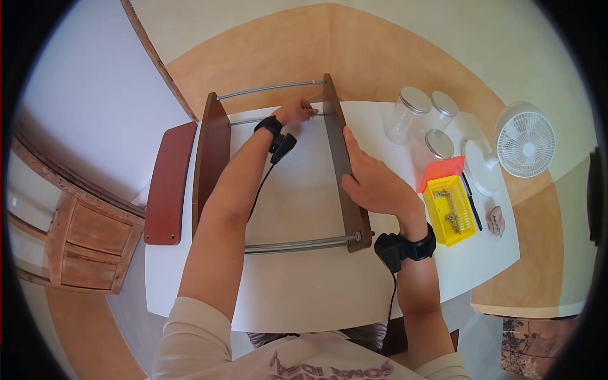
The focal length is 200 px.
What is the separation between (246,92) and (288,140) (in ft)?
0.544

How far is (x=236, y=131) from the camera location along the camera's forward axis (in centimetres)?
53.6

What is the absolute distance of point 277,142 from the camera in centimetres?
39.0

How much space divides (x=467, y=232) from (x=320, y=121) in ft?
1.658

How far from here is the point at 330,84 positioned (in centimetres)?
37.4

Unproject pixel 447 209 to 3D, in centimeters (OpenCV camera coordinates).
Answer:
(37.3, 3.4, 41.2)

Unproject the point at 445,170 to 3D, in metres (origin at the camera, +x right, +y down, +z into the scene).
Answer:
(0.337, -0.062, 0.378)

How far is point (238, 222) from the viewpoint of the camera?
273mm

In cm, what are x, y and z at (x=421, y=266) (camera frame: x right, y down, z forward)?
(18.1, 10.9, 24.9)

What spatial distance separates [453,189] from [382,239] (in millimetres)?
326

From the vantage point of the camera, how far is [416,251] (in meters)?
0.236

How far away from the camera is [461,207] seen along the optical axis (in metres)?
0.382

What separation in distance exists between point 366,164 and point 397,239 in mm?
117

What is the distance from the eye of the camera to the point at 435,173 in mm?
380

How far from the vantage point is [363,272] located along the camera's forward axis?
416 millimetres

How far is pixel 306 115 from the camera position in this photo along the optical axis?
43.8cm
